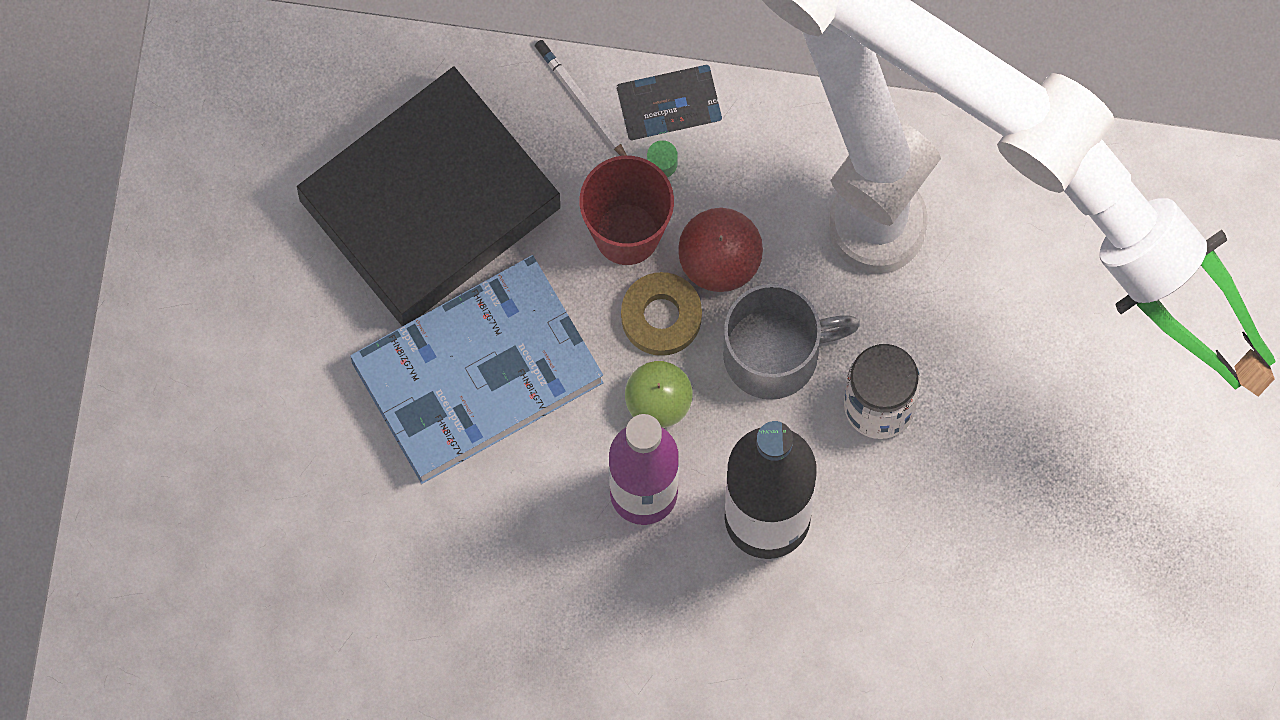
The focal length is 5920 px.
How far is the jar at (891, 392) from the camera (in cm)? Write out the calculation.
Physical span ≈ 6.2 cm
Endpoints: (846, 386), (917, 396)
Apparent span = √((917 − 846)² + (396 − 386)²) = 72 px
Distance = focal length × physical span / apparent span = 5920 × 6.2 / 72 = 509.8 cm
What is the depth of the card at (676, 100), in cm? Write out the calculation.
Physical span ≈ 8.6 cm
Endpoints: (622, 112), (715, 92)
Apparent span = √((715 − 622)² + (112 − 92)²) = 95 px
Distance = focal length × physical span / apparent span = 5920 × 8.6 / 95 = 535.9 cm
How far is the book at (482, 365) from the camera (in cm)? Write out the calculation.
Physical span ≈ 18.6 cm
Endpoints: (385, 419), (569, 318)
Apparent span = √((569 − 385)² + (419 − 318)²) = 210 px
Distance = focal length × physical span / apparent span = 5920 × 18.6 / 210 = 524.3 cm
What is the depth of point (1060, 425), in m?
5.230
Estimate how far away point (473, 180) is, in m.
5.232
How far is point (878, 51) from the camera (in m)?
4.737
